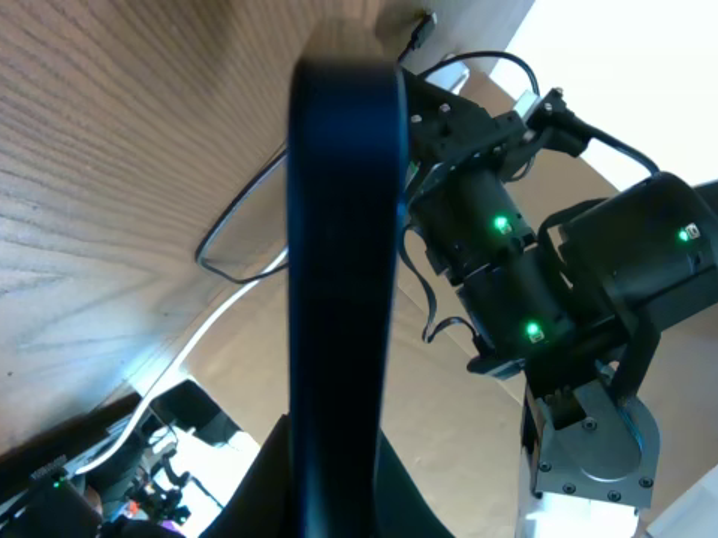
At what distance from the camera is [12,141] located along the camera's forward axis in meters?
0.134

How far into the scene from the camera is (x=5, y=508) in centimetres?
34.3

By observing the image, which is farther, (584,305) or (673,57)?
(673,57)

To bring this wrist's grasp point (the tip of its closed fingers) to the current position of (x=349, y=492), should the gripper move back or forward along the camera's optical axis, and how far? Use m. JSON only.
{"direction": "back", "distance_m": 0.030}

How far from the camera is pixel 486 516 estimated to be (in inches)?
35.34

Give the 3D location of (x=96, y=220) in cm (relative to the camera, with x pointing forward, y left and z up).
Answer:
(20.4, 11.4, 2.1)

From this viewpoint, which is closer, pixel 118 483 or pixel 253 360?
pixel 253 360

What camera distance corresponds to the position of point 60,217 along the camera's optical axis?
18.0 cm

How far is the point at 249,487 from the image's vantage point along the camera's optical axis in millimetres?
65

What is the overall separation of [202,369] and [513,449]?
0.609m

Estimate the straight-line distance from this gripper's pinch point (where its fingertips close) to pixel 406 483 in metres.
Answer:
0.031

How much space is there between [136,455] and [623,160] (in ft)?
6.898

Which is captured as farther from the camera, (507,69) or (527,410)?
(507,69)

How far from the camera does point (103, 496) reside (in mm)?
1845

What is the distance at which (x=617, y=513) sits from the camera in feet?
0.843

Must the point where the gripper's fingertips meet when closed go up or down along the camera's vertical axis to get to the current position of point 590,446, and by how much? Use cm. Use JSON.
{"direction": "down", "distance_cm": 5.3}

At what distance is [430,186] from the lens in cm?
27.6

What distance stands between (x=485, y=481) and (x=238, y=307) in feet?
1.831

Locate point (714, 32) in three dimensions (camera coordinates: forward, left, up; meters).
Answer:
(0.519, -0.366, 0.245)

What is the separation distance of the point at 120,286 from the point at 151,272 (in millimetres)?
27

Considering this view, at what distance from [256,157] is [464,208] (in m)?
0.129

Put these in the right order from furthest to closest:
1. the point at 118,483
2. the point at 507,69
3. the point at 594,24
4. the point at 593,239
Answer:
the point at 118,483
the point at 507,69
the point at 594,24
the point at 593,239

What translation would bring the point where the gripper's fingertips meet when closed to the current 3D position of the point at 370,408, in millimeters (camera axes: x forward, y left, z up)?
(-35, -8, 17)

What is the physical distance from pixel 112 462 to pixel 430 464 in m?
1.596

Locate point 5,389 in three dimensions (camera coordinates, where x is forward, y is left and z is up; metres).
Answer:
(0.261, 0.200, -0.068)

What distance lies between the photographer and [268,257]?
593 millimetres

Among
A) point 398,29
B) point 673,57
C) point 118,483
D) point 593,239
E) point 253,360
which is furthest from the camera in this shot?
point 118,483
